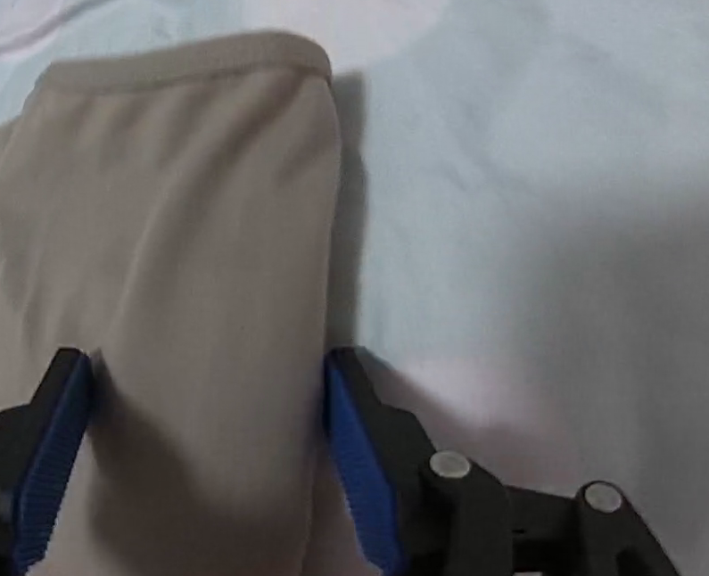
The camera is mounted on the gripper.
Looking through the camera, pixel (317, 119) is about 13.5 cm away.
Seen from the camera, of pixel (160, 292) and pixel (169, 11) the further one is pixel (169, 11).
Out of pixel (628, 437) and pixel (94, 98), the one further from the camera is pixel (94, 98).
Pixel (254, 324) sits 12.0 cm from the camera.
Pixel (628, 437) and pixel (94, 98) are 17.5 cm apart.
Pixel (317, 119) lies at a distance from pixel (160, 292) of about 5.8 cm.
